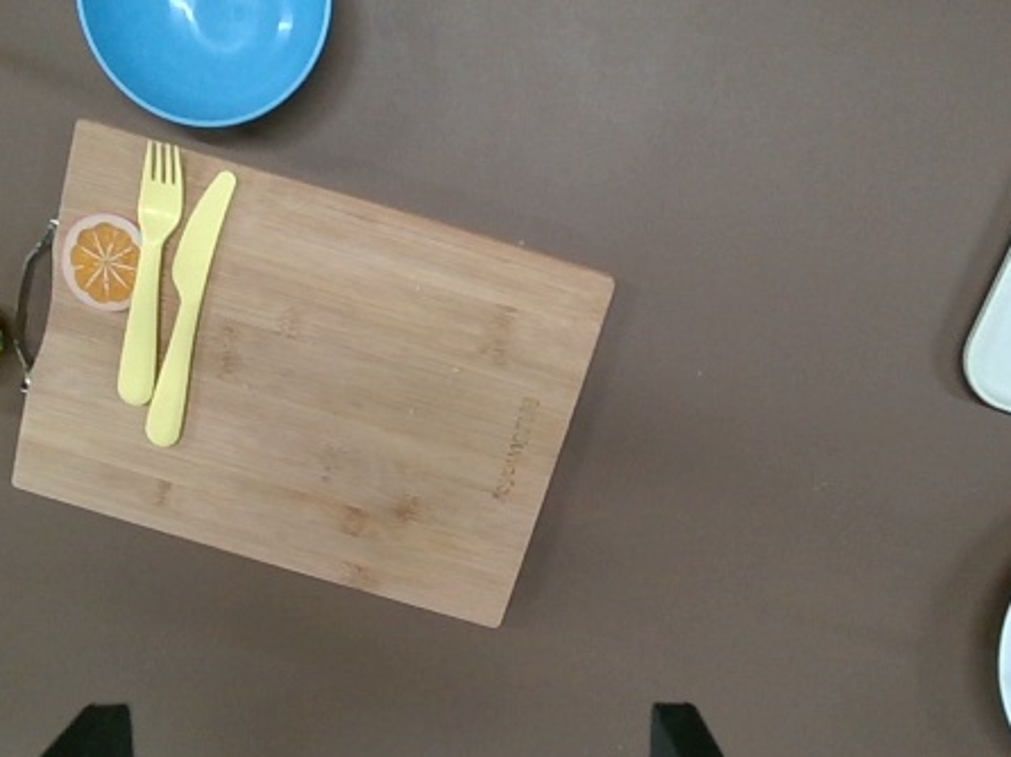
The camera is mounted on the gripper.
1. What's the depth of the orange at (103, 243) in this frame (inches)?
It's roughly 20.8 in from the lens.
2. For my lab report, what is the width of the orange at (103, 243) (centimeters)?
About 4.8 cm.
